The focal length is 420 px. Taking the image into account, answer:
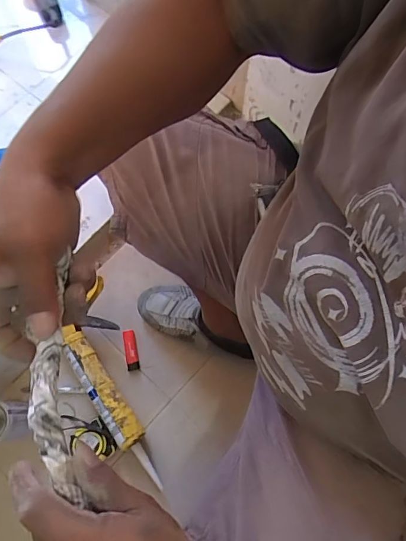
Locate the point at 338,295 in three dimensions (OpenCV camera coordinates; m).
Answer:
(0.096, 0.017, 0.298)

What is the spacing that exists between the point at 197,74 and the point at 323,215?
16.7 centimetres

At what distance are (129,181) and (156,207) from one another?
4.8cm

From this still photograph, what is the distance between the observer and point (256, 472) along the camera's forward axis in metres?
0.430

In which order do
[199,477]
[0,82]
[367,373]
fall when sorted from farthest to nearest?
1. [0,82]
2. [199,477]
3. [367,373]

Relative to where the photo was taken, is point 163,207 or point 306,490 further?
point 163,207

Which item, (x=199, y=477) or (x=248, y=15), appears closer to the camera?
(x=248, y=15)

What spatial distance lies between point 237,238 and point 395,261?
28.4 centimetres

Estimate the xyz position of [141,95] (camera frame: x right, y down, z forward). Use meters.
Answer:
(-0.050, -0.141, 0.343)

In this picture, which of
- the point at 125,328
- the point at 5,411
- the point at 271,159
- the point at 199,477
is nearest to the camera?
the point at 271,159

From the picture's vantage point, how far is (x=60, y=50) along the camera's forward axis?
1.087 meters

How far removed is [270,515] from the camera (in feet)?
1.281

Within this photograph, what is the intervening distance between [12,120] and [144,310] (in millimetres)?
553

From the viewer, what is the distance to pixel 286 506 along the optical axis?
39.1 cm

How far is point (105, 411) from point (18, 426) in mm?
144

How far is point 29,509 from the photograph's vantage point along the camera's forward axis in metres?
0.253

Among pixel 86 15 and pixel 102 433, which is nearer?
pixel 102 433

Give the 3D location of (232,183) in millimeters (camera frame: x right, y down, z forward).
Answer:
(37, -111, 535)

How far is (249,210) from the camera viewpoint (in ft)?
1.738

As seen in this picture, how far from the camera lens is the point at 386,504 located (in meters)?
0.377

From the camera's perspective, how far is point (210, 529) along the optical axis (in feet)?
1.401

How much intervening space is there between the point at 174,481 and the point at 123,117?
2.105ft

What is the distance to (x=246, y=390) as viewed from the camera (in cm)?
81.3
